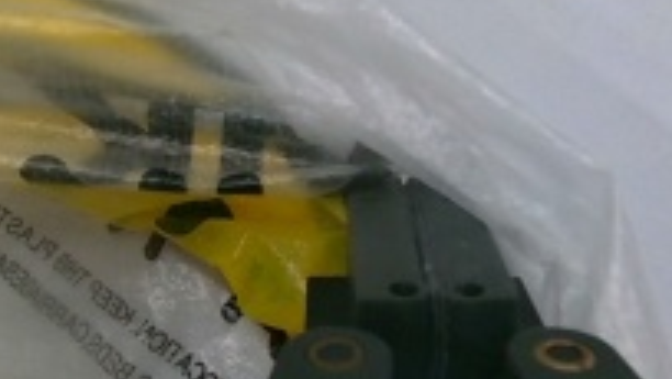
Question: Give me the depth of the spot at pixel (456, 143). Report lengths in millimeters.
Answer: 100 mm

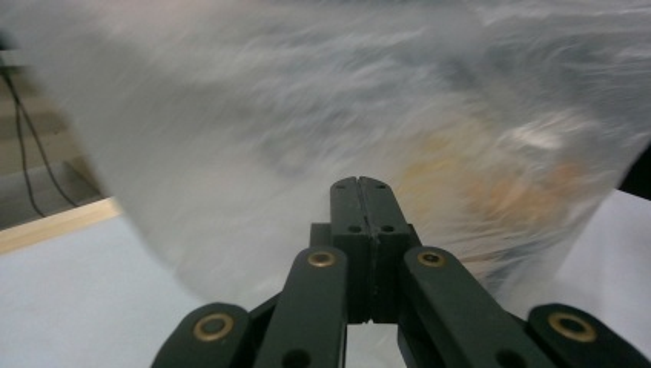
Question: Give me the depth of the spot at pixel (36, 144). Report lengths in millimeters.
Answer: 1156 mm

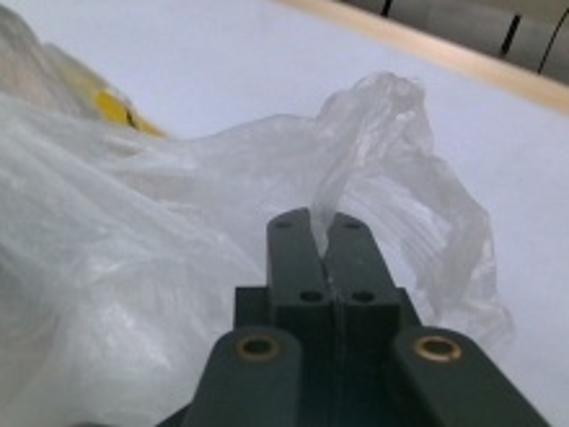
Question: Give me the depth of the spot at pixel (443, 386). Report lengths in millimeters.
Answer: 63 mm

